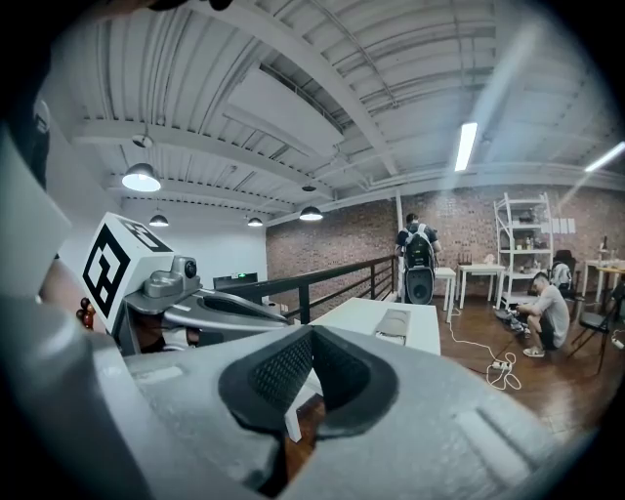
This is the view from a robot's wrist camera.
Question: Report the depth value at the box near column 395, row 323. Round it. Use a full sentence.
Answer: The camera is separated from the box near column 395, row 323 by 0.5 meters.

Question: Report the depth value at point column 189, row 224. Round it. Use a full sentence.
Answer: The camera is separated from point column 189, row 224 by 3.8 meters.

Question: Report the depth value at point column 401, row 179. Round it. Use a full sentence.
Answer: The camera is separated from point column 401, row 179 by 2.5 meters.

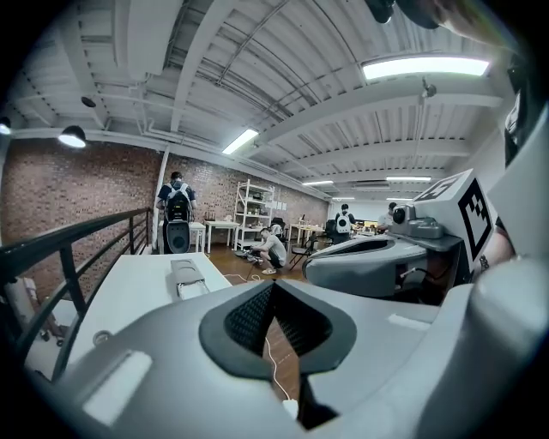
Question: Report the depth value at point column 171, row 134. Round it. Use a full sentence.
Answer: The camera is separated from point column 171, row 134 by 1.9 meters.

Question: Report the depth value at the box near column 190, row 279. Round it. Use a full sentence.
Answer: The camera is separated from the box near column 190, row 279 by 0.4 meters.

Question: Report the depth value at point column 219, row 243. Round it. Use a full sentence.
Answer: The camera is separated from point column 219, row 243 by 3.3 meters.

